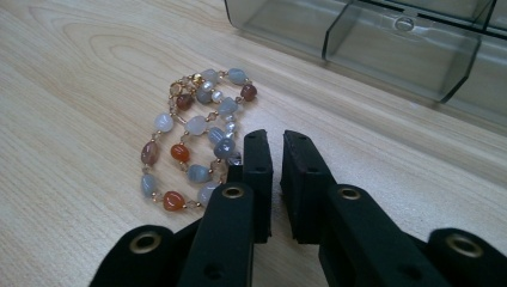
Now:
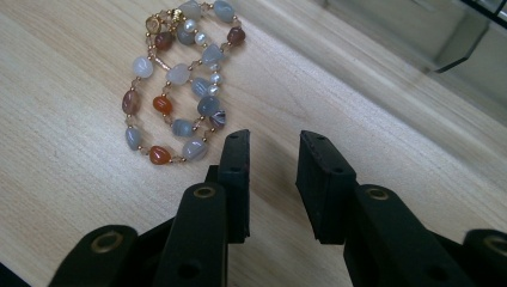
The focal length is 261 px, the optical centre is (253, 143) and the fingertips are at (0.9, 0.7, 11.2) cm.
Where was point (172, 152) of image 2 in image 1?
[187, 198]
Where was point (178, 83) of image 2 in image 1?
[196, 134]
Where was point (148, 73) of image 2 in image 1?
[168, 127]
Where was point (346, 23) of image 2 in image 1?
[346, 77]
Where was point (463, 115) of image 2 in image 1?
[488, 141]
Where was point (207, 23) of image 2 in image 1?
[222, 87]
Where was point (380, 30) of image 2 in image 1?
[379, 78]
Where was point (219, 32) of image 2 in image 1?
[233, 93]
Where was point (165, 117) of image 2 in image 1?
[181, 165]
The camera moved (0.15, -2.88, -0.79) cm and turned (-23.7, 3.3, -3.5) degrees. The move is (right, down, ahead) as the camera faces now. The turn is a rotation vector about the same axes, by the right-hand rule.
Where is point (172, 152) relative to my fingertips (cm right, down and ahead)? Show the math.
In image 1: (187, 198)
Lens distortion: small
Without the rotation = (187, 198) rotated by (23.7, -3.3, 3.5) degrees = (170, 84)
Shift in y = 84 - 152 = -68 px
Pixels from centre = 84 - 143 = -59 px
Depth = (focal length * move down - pixels from centre * move ahead) / shift = (261 * (-2.88) - (-59) * (-0.79)) / (-68) = (-751.68 - 46.61) / (-68) = -798.29 / (-68) = 11.7 cm
Right of the camera = (x - centre x) * depth / focal length = (172 - 253) * 11.7 / 261 = -3.6 cm
Down from the camera = (y - centre y) * depth / focal length = (152 - 143) * 11.7 / 261 = 0.4 cm
Offset = (right, down, depth) - fingertips = (-3.6, 0.4, 11.7) - (0.9, 0.7, 11.2) = (-4.5, -0.3, 0.5) cm
Would the fingertips close on that exact spot? maybe
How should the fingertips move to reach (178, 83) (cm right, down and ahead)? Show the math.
In image 1: (196, 134)
Lens distortion: small
Without the rotation = (196, 134) rotated by (23.7, -3.3, 3.5) degrees = (177, 12)
Shift in y = 12 - 83 = -71 px
Pixels from centre = 12 - 143 = -131 px
Depth = (focal length * move down - pixels from centre * move ahead) / shift = (261 * (-2.88) - (-131) * (-0.79)) / (-71) = (-751.68 - 103.49) / (-71) = -855.17 / (-71) = 12.0 cm
Right of the camera = (x - centre x) * depth / focal length = (178 - 253) * 12.0 / 261 = -3.4 cm
Down from the camera = (y - centre y) * depth / focal length = (83 - 143) * 12.0 / 261 = -2.8 cm
Offset = (right, down, depth) - fingertips = (-3.4, -2.8, 12.0) - (0.9, 0.7, 11.2) = (-4.3, -3.5, 0.8) cm
Would the fingertips close on that exact spot? no
